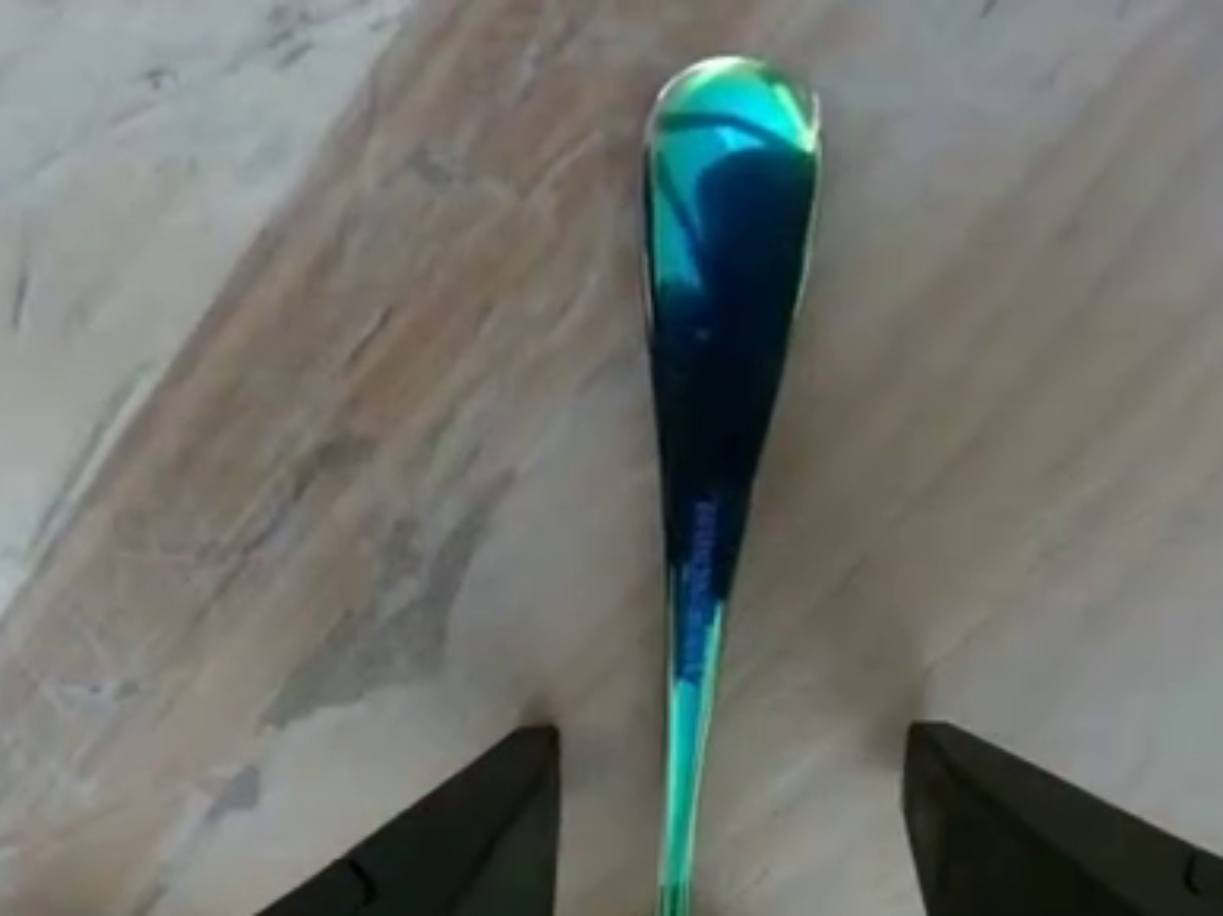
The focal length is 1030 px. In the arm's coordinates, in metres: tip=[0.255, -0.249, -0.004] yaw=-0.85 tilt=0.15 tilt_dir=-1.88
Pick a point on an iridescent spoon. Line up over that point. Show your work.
Iridescent spoon: pixel (687, 541)
Spot straight below the gripper: (721, 753)
Gap right in the image ≈ -0.005 m
Gap up in the image ≈ 0.027 m
Image right, in the arm's axes = (cos(yaw), sin(yaw)) = (cos(-0.85), sin(-0.85)) = (0.660, -0.751)
Image up, in the arm's axes = (-sin(yaw), cos(yaw)) = (0.751, 0.660)
Move = gap right × image right + gap up × image up = -0.005 × (0.660, -0.751) + 0.027 × (0.751, 0.660) = (0.017, 0.022) m
New position = tip + move = (0.255, -0.249) + (0.017, 0.022) = (0.272, -0.227) m
Length of the move = √(0.017² + 0.022²) = 0.028 m
Lined up before moving (within 0.02 m)? 0.028 ≥ 0.02, so no
